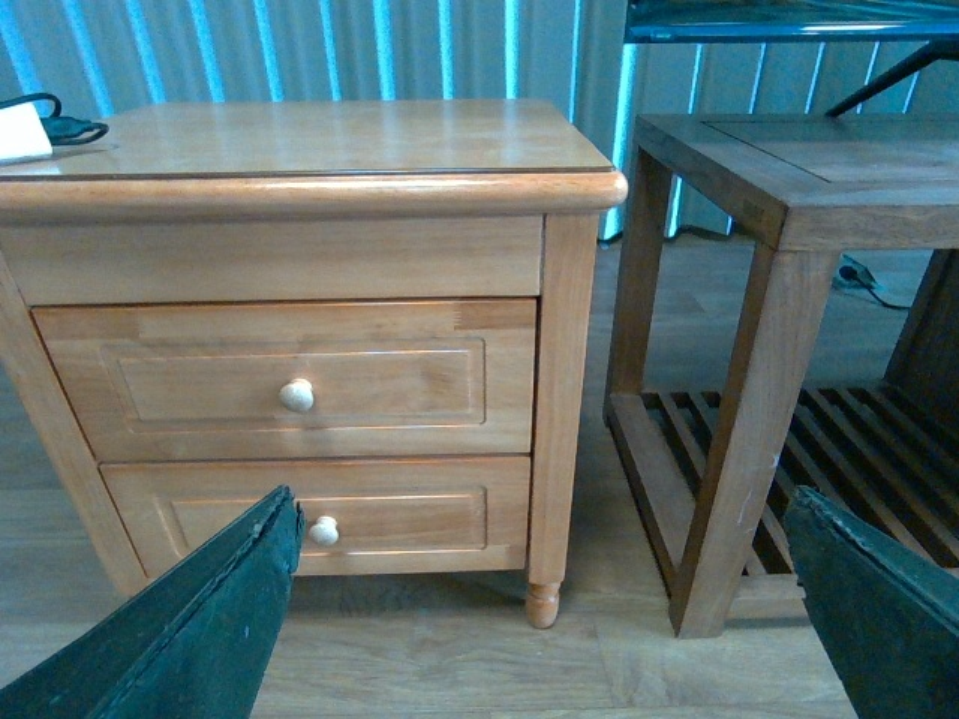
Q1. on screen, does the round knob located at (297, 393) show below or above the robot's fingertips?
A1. Above.

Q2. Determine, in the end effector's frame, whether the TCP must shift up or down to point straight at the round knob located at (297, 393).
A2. Down.

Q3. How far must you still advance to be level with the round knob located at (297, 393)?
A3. 30.6 cm.

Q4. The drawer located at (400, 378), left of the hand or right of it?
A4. Left.

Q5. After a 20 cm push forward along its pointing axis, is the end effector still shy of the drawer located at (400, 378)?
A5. Yes.

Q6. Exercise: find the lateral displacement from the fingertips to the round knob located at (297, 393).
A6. Left: 14.8 cm.

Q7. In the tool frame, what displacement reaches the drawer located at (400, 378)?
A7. Left: 7.2 cm / down: 17.2 cm / forward: 32.5 cm.

